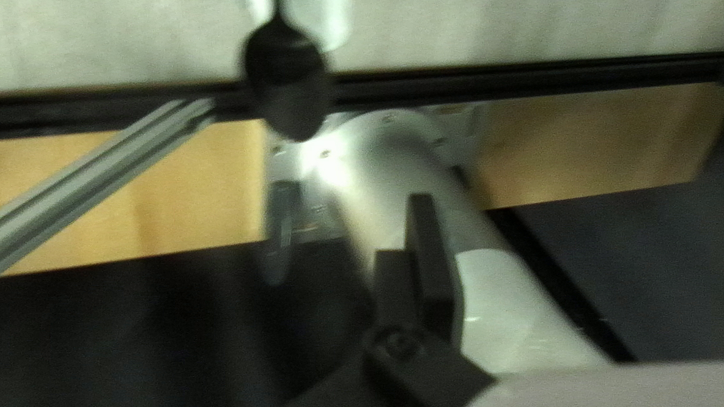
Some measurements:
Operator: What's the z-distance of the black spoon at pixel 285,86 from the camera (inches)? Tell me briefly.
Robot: Around 11.0 in.
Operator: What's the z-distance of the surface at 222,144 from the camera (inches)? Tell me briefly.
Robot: Around 19.1 in.
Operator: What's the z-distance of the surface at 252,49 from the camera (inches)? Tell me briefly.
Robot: Around 11.6 in.
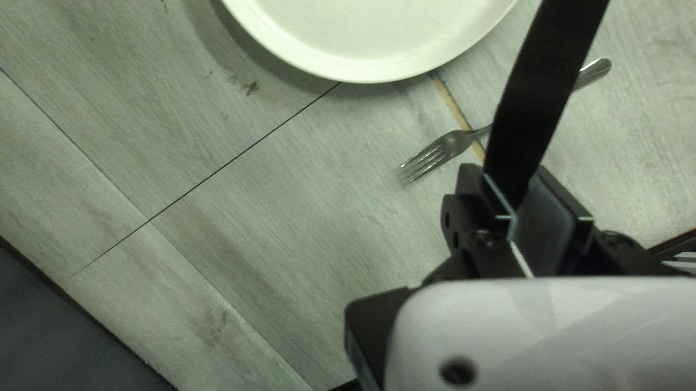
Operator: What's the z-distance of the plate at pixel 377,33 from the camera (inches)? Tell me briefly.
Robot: Around 12.1 in.
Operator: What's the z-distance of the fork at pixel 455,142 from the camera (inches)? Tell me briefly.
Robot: Around 13.5 in.
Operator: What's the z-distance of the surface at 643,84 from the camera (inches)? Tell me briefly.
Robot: Around 12.2 in.
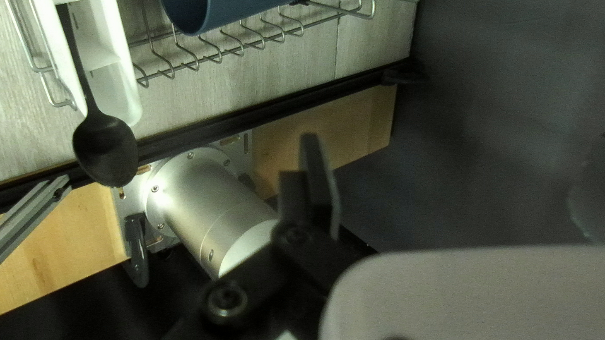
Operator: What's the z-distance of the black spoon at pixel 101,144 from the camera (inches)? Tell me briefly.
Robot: Around 11.4 in.
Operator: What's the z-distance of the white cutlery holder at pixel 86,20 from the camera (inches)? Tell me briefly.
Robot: Around 13.0 in.
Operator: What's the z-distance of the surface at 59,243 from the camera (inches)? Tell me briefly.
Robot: Around 18.7 in.
